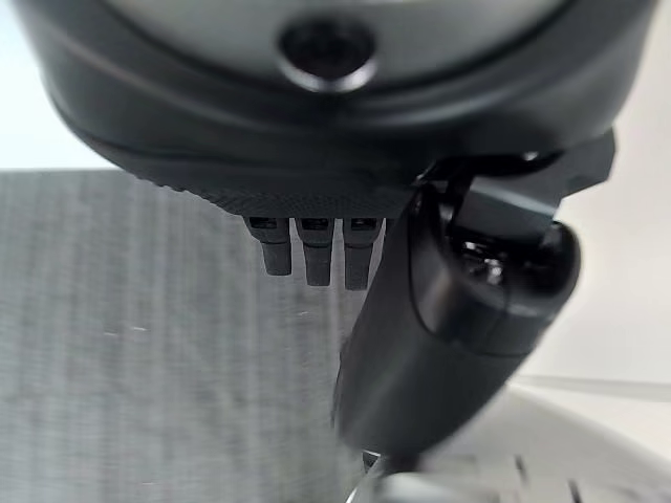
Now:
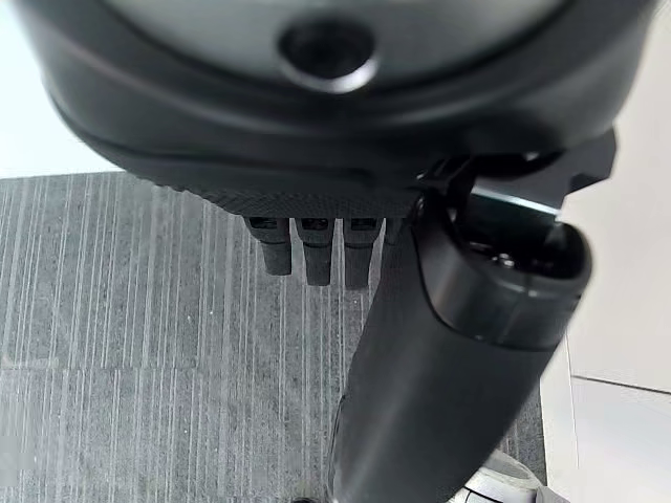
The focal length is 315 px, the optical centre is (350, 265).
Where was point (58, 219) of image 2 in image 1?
out of view
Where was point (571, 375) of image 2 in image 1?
hidden
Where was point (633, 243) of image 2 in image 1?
hidden
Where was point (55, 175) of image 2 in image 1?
out of view
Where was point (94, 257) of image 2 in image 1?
out of view
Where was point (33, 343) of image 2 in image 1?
out of view
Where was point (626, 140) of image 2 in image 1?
hidden
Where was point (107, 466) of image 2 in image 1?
out of view
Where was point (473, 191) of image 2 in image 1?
on the gripper
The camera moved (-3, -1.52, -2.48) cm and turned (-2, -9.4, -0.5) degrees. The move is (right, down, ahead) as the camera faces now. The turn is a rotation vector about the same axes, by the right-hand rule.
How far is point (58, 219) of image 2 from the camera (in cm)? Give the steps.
In image 1: out of view, so can't triangulate
Estimated depth ≈ 61.0 cm
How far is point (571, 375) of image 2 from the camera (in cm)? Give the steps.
In image 1: hidden, so can't triangulate
Estimated depth ≈ 45.3 cm
